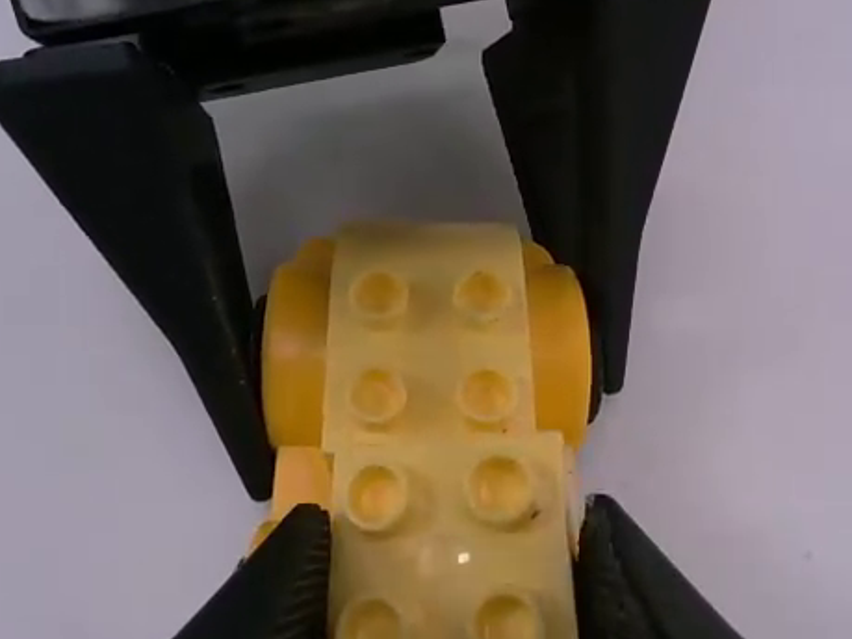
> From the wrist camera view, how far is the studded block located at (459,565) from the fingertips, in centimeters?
1.0 cm.
